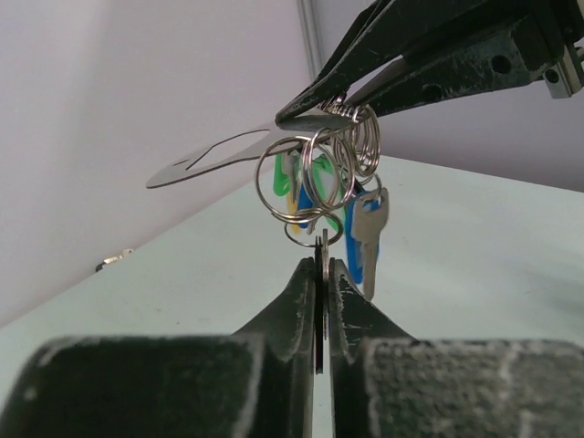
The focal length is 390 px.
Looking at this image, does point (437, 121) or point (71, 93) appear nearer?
point (71, 93)

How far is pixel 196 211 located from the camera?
0.852 metres

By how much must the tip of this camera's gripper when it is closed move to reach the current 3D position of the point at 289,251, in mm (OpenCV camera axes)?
(-15, 35, 515)

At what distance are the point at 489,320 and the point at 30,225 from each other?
0.687 meters

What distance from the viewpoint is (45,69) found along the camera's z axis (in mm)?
610

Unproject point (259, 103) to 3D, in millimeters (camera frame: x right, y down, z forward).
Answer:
(-71, -261, 896)

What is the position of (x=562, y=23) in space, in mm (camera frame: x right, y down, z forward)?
(95, -69, 128)

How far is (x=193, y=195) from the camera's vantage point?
83.9cm

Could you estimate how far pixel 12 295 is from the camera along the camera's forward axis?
65.7cm

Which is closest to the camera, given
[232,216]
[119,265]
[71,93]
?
[71,93]

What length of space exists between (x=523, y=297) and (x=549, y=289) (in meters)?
0.039

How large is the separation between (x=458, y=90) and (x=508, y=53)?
0.084ft

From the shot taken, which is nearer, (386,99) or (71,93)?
(386,99)

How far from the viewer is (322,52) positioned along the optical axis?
0.950 metres

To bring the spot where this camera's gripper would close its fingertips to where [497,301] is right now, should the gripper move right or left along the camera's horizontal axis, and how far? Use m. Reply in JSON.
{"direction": "right", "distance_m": 0.252}

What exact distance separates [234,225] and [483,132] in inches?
20.83

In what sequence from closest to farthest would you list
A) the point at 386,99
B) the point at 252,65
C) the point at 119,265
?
the point at 386,99 < the point at 119,265 < the point at 252,65

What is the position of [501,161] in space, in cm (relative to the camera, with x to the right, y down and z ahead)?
(42.7, -11.7, 76.1)

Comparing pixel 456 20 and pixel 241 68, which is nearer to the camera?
pixel 456 20

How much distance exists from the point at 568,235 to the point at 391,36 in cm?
55.5

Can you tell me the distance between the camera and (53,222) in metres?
0.671

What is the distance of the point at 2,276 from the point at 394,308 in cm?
59.5

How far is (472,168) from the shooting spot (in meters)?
0.815

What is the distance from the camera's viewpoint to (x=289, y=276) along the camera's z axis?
1.997 feet

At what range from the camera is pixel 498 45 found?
0.428 feet

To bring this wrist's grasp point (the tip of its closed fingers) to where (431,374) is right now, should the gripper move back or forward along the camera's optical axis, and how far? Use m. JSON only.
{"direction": "back", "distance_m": 0.117}

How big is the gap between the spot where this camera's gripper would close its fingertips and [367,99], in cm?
8.2
